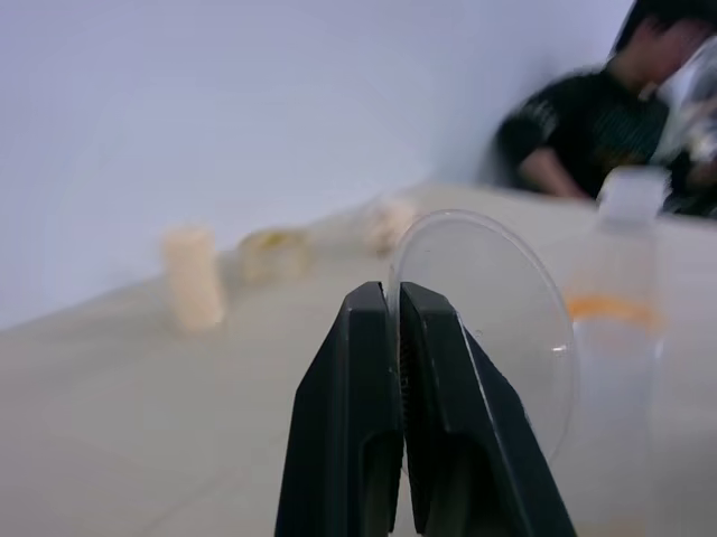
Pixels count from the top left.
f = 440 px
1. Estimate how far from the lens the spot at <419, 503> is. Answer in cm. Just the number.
7.1
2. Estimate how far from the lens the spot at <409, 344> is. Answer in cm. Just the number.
7.6
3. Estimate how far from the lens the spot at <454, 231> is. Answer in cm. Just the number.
12.7
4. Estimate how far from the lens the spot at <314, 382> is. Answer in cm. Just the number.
6.7
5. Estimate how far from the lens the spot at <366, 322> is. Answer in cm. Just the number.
7.3
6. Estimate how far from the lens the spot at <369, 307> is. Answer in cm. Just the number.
7.8
